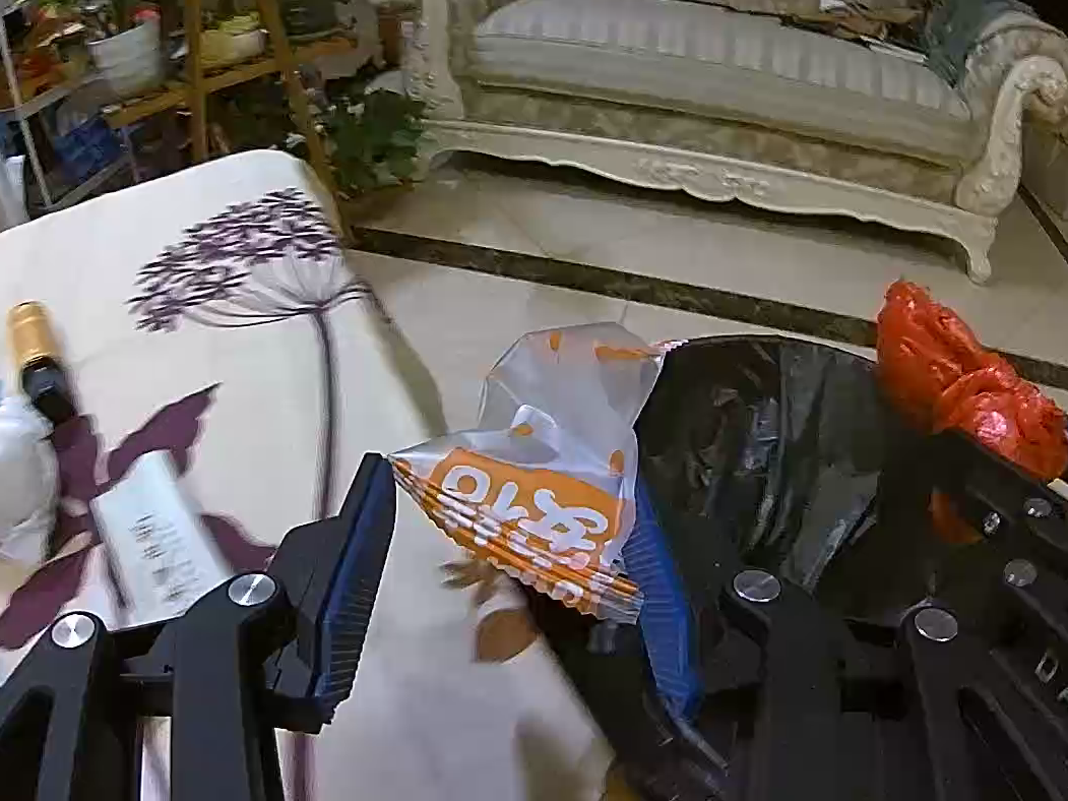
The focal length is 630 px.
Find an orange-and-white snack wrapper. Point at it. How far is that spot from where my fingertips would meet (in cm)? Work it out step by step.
Where the fingertips would meet: pixel (500, 477), depth ≈ 13.1 cm
Orange-and-white snack wrapper: pixel (536, 492), depth ≈ 10.9 cm
Forward = object depth - fingertip depth = 10.9 - 13.1 = -2.2 cm
Right of the fingertips ≈ 0.6 cm
Down from the fingertips ≈ -0.3 cm
Total distance = sqrt(forward^2 + right^2 + down^2) = sqrt((-2.2)^2 + 0.6^2 + (-0.3)^2) = 2.3 cm
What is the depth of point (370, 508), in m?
0.10
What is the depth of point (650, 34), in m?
1.31
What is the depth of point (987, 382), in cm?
13.3
